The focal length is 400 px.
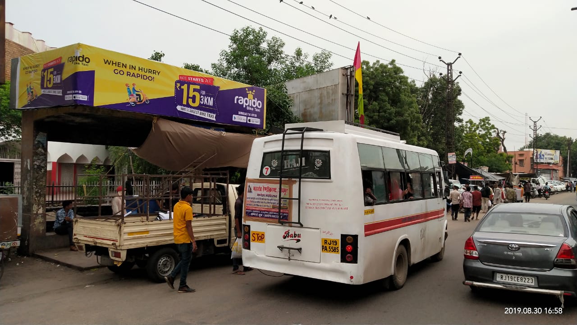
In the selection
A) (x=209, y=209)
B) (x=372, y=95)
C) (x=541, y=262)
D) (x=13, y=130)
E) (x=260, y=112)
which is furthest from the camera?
(x=372, y=95)

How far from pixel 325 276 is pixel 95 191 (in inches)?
558

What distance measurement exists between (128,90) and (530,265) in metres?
8.95

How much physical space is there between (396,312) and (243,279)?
3.20 meters

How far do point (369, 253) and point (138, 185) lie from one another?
36.3 ft

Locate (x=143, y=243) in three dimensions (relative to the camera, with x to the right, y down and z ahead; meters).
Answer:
(-2.63, 1.46, 7.27)

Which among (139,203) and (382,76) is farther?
(382,76)

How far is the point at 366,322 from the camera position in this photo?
5.35m

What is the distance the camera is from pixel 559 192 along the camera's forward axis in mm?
52375

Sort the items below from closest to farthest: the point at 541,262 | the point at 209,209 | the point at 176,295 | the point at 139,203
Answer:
the point at 541,262
the point at 176,295
the point at 209,209
the point at 139,203

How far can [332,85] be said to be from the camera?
18.0 meters

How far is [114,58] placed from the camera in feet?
31.3

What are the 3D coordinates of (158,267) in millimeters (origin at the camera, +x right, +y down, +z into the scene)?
(-2466, 1994, 7652)

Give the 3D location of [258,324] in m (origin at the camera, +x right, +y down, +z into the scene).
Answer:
(-0.39, 2.12, 5.27)

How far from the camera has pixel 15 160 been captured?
22.0 m

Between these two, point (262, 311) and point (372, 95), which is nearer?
point (262, 311)

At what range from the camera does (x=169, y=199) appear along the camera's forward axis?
320 inches

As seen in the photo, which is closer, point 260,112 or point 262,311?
point 262,311

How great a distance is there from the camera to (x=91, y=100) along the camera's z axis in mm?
9102

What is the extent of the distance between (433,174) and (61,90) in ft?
28.6

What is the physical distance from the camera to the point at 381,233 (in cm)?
631

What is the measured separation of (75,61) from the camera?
29.5ft

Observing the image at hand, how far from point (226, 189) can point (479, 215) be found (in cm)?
1771
